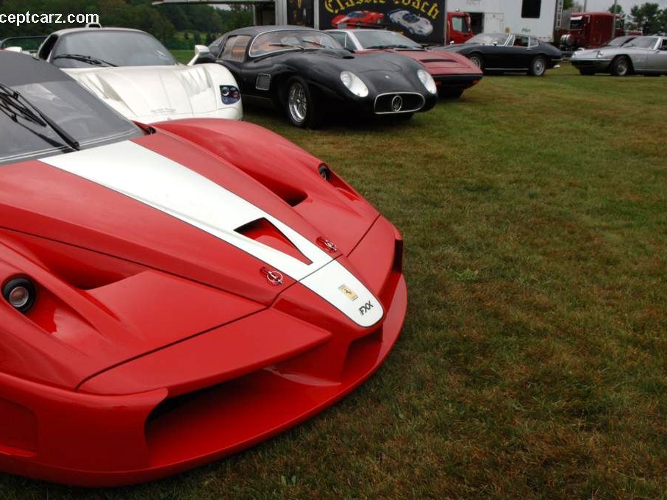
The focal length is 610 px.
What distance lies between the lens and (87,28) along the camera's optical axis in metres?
5.95

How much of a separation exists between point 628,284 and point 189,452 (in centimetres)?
226

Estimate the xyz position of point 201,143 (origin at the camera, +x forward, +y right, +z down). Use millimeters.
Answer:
(2820, -611, -496)

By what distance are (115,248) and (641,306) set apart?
7.19 ft

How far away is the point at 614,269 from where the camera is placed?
3.06 m

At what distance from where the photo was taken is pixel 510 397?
201 centimetres

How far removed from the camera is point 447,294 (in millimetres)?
2769

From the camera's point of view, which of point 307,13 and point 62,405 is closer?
point 62,405

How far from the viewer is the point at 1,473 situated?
1670 mm

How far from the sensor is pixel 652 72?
1509 centimetres

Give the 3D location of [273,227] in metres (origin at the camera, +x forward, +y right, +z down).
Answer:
(2.10, -0.21, -0.08)

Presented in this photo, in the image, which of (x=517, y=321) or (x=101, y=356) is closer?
(x=101, y=356)

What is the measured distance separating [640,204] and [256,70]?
4.58m

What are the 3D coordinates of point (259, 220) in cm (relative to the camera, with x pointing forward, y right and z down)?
(210, -26, -10)

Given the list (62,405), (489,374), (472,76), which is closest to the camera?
(62,405)

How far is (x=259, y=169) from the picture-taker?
2.64 metres

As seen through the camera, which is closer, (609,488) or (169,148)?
(609,488)

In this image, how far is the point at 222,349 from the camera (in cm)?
158

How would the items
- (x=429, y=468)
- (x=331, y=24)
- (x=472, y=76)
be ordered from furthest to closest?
1. (x=331, y=24)
2. (x=472, y=76)
3. (x=429, y=468)

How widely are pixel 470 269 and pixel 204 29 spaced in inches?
1184

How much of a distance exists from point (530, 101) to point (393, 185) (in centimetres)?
543

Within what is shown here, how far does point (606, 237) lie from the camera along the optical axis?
3497 mm

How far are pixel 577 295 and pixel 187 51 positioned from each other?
1782 cm
